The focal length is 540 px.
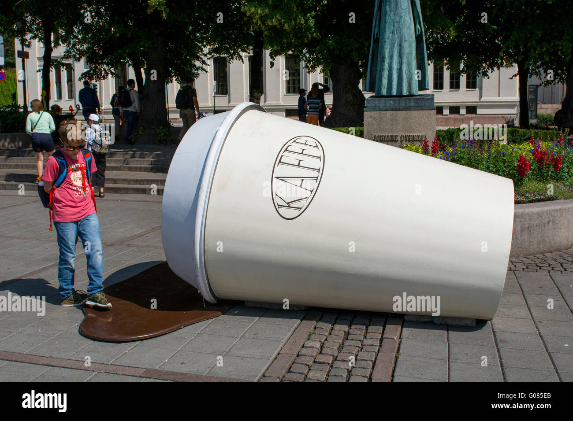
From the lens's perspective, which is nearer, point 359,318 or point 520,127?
point 359,318

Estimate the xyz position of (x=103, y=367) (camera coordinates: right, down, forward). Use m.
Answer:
(-1.29, 1.10, 3.82)

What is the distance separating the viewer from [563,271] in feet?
19.7

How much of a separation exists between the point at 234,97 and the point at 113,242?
3446 cm

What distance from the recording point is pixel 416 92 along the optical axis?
1030 centimetres

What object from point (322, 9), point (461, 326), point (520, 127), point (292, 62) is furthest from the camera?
point (292, 62)

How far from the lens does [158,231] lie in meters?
8.18

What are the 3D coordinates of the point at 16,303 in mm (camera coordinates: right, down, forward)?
(-2575, 883, 5184)

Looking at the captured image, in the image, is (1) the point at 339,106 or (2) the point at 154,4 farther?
(1) the point at 339,106

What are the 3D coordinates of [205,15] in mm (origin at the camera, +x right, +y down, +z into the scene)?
(-2556, -6163, 17203)

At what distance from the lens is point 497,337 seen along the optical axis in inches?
170

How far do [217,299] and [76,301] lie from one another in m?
1.38

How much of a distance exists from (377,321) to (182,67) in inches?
837

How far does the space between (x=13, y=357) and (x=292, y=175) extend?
2.50 m

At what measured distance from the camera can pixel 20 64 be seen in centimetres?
5556

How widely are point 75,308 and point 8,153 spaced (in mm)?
11970

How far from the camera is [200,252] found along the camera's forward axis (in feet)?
14.7

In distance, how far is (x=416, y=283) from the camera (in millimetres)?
4305

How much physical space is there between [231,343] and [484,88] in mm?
37012

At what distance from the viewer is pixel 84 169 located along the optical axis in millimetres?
5094

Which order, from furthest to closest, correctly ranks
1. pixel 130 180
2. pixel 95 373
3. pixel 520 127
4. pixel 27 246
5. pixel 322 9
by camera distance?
pixel 520 127 → pixel 322 9 → pixel 130 180 → pixel 27 246 → pixel 95 373

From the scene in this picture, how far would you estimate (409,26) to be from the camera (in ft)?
33.5

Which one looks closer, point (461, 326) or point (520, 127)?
point (461, 326)
